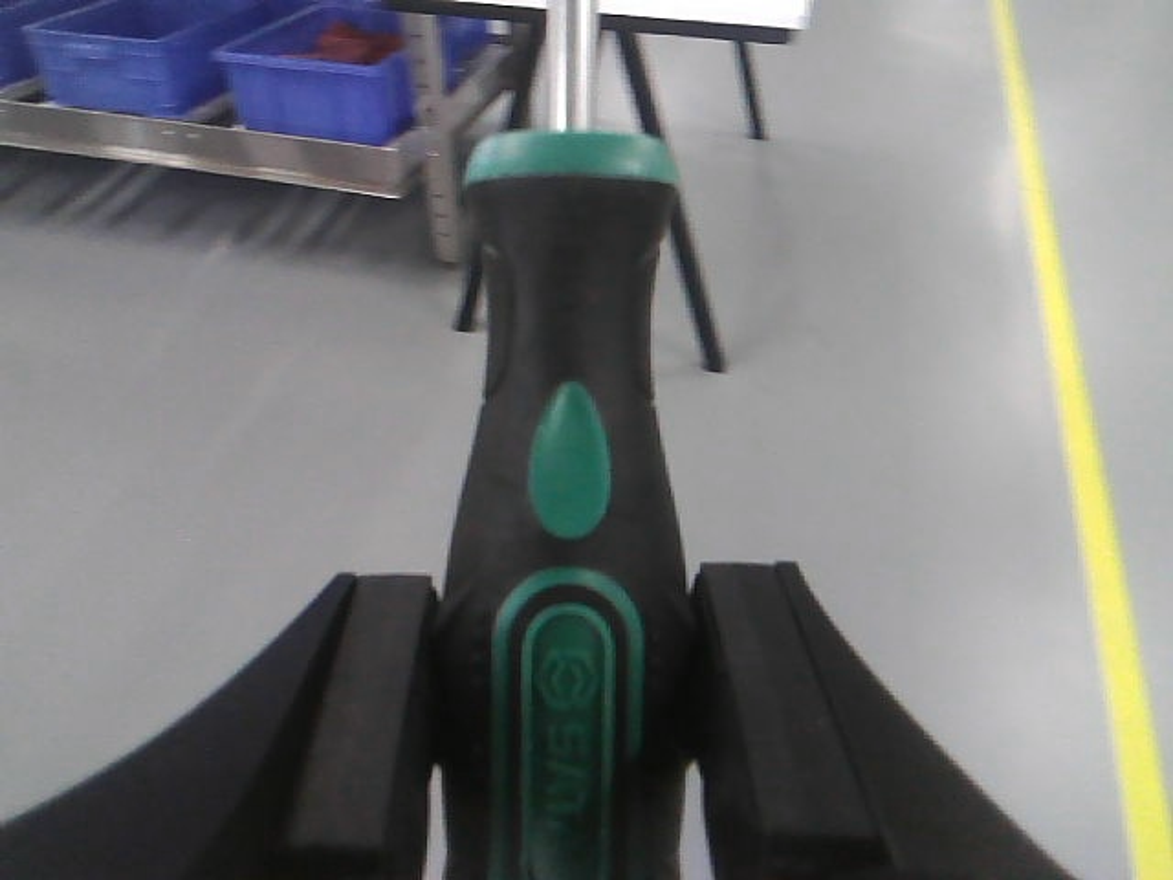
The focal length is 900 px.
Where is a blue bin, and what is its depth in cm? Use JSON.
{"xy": [286, 96], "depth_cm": 177.0}
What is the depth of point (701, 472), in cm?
161.2
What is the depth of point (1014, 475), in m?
1.602
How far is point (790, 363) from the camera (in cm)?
182.2
